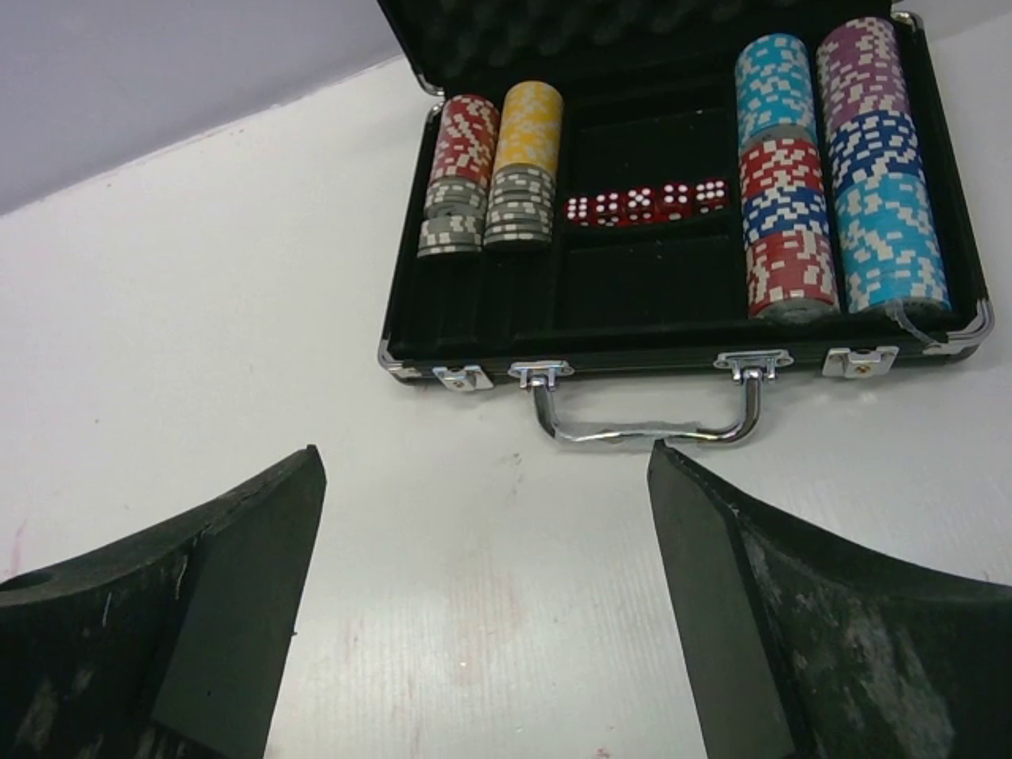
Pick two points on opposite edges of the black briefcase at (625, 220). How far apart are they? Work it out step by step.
Actual span ≈ 30.0 cm
Opposite edges: (405, 220), (970, 220)
Span in pixels = 970 - 405 = 565 px
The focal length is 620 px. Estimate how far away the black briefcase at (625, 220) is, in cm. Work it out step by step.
Distance = focal length · actual span / span in pixels = 620 · 30.0 / 565 = 32.9 cm
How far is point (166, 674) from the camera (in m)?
0.08
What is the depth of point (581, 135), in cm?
41.0
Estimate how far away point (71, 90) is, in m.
0.53
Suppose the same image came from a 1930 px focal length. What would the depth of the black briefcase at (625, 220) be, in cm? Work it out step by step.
Distance = focal length · actual span / span in pixels = 1930 · 30.0 / 565 = 102.5 cm
